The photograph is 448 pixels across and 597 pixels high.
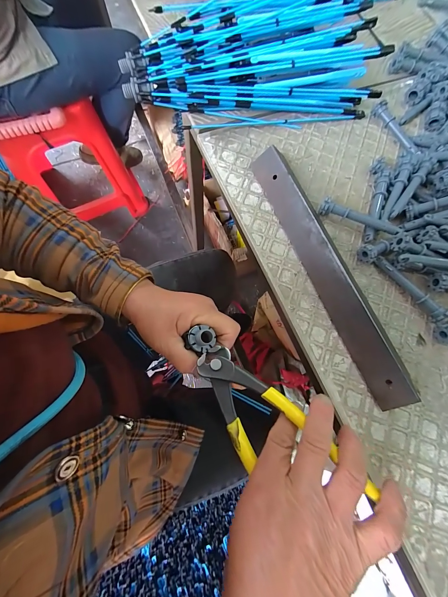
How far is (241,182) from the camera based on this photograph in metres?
0.326

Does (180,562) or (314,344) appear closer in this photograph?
(314,344)

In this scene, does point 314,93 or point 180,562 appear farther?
point 180,562

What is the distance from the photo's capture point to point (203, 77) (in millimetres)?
305

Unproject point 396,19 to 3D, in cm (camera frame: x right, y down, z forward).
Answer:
(29.0, -46.8, 43.1)

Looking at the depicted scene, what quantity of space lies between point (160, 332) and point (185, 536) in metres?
0.775

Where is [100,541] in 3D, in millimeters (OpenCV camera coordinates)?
(-87, 171, 181)

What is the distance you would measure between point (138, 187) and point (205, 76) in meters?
0.951

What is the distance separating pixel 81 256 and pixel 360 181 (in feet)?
1.157

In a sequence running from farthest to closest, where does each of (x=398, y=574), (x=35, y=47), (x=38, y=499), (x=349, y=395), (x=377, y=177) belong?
(x=35, y=47) → (x=398, y=574) → (x=377, y=177) → (x=349, y=395) → (x=38, y=499)

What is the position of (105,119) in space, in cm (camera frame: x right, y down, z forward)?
(-38.3, -58.0, 83.4)

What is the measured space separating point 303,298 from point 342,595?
0.724 ft

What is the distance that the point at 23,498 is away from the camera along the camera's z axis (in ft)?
0.471

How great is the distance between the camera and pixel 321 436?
0.178 m

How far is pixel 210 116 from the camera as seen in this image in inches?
13.57

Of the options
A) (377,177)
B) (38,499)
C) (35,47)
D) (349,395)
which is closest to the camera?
(38,499)

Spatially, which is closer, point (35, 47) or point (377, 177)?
point (377, 177)

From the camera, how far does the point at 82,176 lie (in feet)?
3.908

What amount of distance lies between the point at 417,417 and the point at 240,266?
0.739 m

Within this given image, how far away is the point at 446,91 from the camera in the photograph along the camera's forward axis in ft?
1.164

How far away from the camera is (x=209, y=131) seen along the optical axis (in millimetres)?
343

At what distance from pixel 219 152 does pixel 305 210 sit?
0.140 meters

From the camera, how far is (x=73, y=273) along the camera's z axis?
264mm
